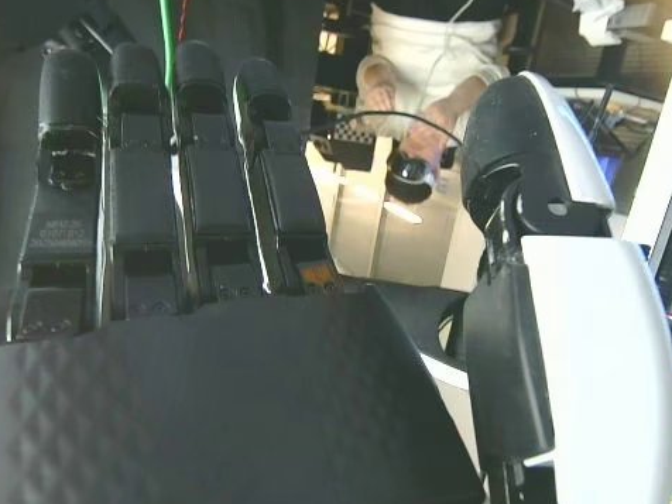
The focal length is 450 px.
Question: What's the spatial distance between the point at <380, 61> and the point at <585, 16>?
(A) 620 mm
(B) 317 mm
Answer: (A)

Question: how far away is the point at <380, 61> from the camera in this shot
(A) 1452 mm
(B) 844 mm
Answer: (A)

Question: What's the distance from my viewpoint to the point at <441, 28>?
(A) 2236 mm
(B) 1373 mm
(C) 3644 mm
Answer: (B)

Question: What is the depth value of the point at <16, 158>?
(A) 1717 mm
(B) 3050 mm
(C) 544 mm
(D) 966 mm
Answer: (C)

